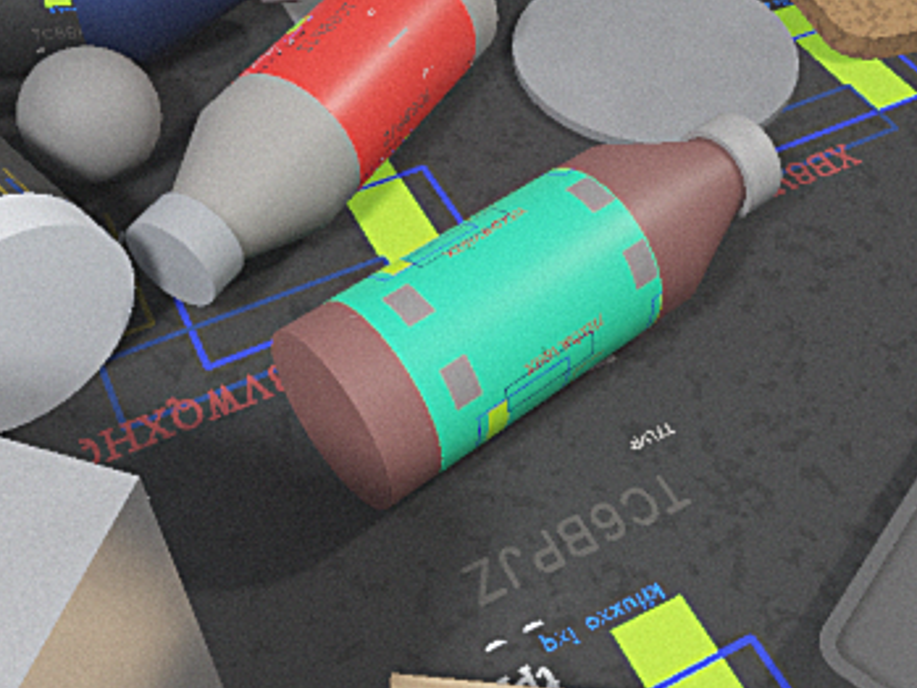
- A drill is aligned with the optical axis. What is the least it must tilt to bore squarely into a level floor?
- roughly 38°
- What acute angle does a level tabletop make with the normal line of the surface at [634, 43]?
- roughly 90°
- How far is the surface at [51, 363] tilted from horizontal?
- roughly 90°
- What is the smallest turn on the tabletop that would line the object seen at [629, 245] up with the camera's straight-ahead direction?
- roughly 52°
